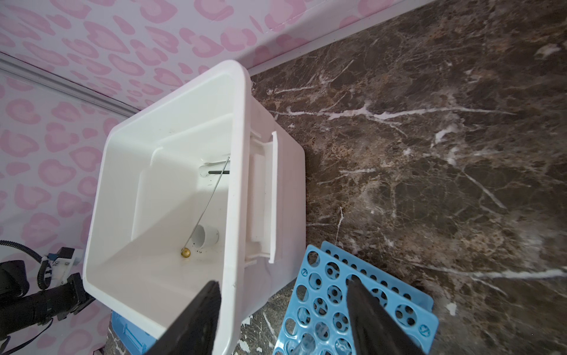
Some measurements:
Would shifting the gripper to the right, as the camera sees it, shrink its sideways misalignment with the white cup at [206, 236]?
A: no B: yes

A

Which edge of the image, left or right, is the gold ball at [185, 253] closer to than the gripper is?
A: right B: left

B

